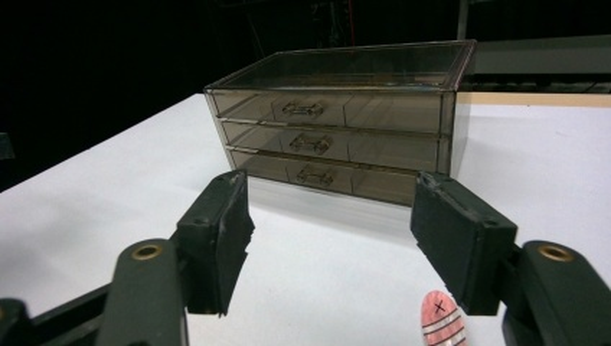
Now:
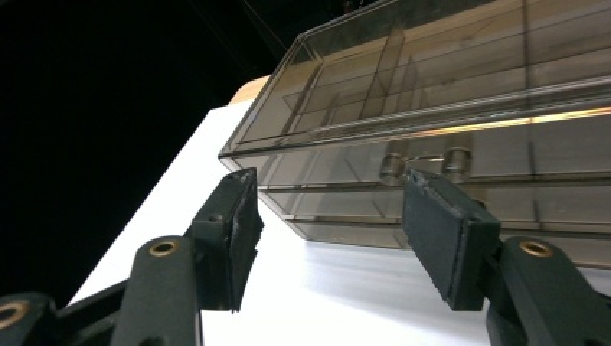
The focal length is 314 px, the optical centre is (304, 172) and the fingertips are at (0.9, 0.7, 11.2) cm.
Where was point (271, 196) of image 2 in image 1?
[225, 128]
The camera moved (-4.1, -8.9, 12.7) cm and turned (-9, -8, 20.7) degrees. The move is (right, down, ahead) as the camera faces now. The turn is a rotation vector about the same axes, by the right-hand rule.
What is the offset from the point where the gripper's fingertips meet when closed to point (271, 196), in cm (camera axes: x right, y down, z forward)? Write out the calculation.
Match in image 1: (225, 128)
Lens distortion: small
Without the rotation = (225, 128) rotated by (9, 8, -20.7) degrees = (249, 103)
Parallax in y = 103 - 196 = -93 px
Pixels from centre = 103 - 172 = -69 px
Depth = (focal length * move down - pixels from centre * move ahead) / parallax = (314 * (-8.9) - (-69) * 12.7) / (-93) = (-2794.6 - (-876.3)) / (-93) = -1918.3 / (-93) = 20.6 cm
Right of the camera = (x - centre x) * depth / focal length = (271 - 304) * 20.6 / 314 = -2.2 cm
Down from the camera = (y - centre y) * depth / focal length = (196 - 172) * 20.6 / 314 = 1.6 cm
From the fingertips = (right, down, depth) - fingertips = (-2.2, 1.6, 20.6) - (0.9, 0.7, 11.2) = (-3.1, 0.9, 9.4) cm
Between the fingers? no
